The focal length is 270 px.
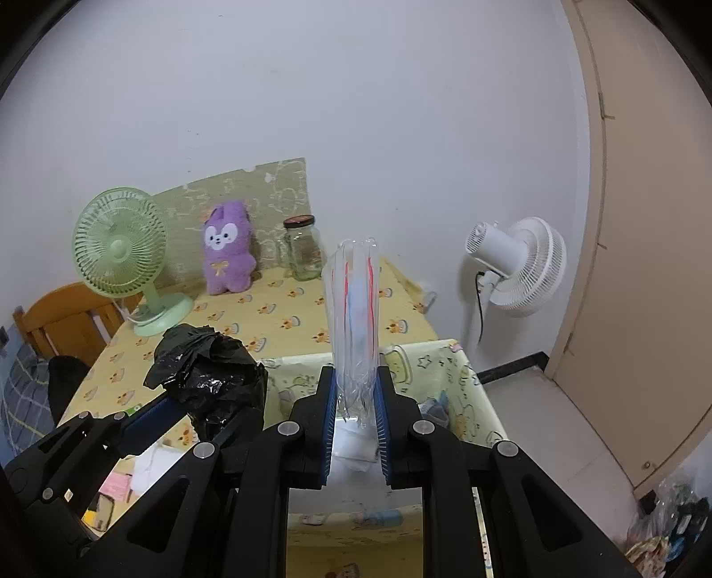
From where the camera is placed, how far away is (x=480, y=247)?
0.606 meters

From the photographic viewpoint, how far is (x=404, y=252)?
2.509ft

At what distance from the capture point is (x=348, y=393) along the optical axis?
0.126 m

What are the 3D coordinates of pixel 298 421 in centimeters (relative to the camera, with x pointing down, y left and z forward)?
(3.8, 1.8, 8.4)

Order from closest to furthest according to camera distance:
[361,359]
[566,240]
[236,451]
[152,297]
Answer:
[236,451] → [361,359] → [152,297] → [566,240]

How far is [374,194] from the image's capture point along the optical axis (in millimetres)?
669

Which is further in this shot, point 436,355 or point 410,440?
point 436,355

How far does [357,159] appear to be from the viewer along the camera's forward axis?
0.617 metres

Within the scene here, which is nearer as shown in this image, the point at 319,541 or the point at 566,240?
the point at 319,541

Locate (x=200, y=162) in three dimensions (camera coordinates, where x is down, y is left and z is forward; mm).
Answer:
(-362, 388, 543)

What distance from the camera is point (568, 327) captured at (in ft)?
3.148

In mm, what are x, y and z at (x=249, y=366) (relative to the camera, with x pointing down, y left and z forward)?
(31, 53, 131)

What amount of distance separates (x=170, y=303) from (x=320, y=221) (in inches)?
17.04

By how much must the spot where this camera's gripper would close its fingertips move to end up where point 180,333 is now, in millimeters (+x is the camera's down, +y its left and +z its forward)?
(-21, 100, 4)

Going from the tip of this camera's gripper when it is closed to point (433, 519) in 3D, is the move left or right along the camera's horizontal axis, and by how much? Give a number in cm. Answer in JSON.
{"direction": "right", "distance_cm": 1.6}

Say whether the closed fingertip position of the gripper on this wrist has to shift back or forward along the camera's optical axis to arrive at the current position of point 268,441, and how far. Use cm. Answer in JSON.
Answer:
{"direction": "back", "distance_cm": 5.9}

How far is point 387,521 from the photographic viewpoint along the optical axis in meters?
0.117

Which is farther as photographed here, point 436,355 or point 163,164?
point 163,164

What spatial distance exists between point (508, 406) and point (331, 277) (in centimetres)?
124.4

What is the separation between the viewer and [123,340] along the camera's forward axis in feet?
1.540

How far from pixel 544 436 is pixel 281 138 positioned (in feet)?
4.658

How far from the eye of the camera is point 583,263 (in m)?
0.822

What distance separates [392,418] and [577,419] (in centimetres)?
138.1

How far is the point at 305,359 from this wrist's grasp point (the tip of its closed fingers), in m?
0.124

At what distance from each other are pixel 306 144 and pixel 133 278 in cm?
49.3

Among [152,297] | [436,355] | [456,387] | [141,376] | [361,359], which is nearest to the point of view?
[361,359]

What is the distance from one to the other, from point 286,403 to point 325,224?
0.527m
